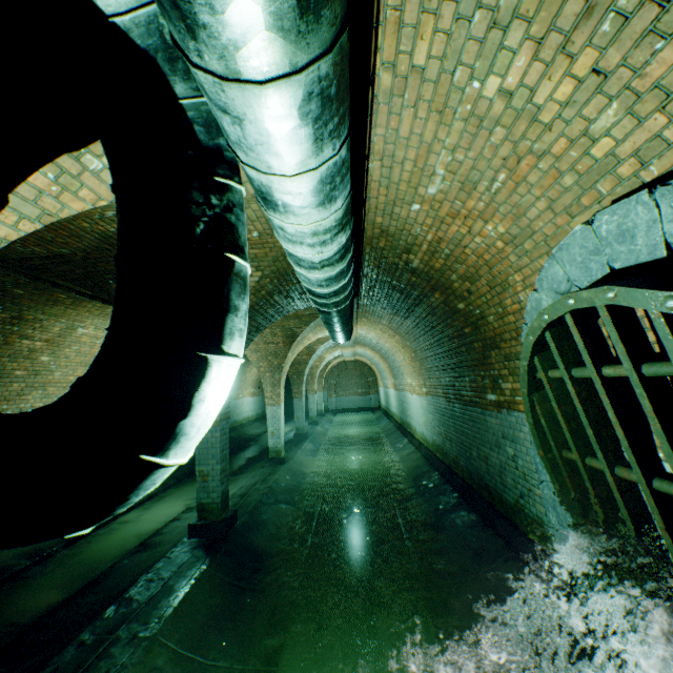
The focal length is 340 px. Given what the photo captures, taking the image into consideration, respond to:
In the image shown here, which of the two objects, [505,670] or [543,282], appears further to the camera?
[505,670]

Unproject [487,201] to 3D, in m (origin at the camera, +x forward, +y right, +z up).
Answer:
(2.96, 1.33, 1.19)

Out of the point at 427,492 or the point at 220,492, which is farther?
the point at 427,492

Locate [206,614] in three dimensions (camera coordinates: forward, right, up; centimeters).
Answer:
(396, -153, -328)

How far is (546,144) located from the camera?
217cm

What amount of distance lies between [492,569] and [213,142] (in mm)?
5592

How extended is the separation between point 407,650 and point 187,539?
3813mm

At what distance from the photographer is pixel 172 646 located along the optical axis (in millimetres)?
3428

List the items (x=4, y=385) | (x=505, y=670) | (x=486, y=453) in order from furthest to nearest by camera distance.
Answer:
(x=4, y=385), (x=486, y=453), (x=505, y=670)

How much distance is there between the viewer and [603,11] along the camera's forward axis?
148 centimetres

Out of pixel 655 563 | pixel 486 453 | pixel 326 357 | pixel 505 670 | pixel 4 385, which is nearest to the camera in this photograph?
pixel 655 563

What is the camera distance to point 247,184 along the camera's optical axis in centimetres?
314

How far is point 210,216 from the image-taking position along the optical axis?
156 cm

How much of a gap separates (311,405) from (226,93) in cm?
2025

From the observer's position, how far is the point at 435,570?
15.8ft

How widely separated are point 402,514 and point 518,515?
9.13 ft

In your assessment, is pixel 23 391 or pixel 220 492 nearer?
pixel 220 492

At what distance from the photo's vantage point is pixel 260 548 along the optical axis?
18.6ft

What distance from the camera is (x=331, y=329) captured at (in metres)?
6.48

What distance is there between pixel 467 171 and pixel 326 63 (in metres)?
2.04

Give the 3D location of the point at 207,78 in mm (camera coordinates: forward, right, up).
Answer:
(1141, -437, 875)

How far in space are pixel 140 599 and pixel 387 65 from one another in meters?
5.88

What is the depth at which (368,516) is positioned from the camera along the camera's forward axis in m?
7.25
